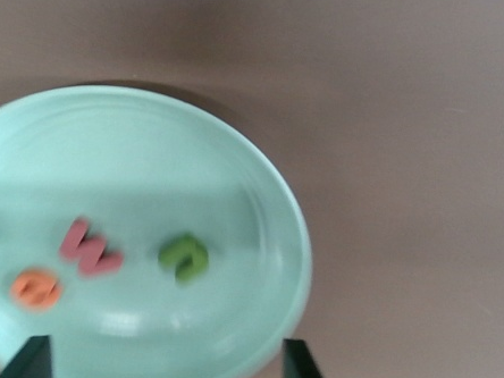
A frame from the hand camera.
Q: Sideways and up-down adjustment to point the claw at the blue plate at <135, 161>? Round it.
A: Left: 2 centimeters, up: 7 centimeters.
Q: Is the gripper going to be short of the blue plate at <135, 161> even after moving 10 centimeters in the direction it points? Write 1 for yes and 0 for no.
A: 0
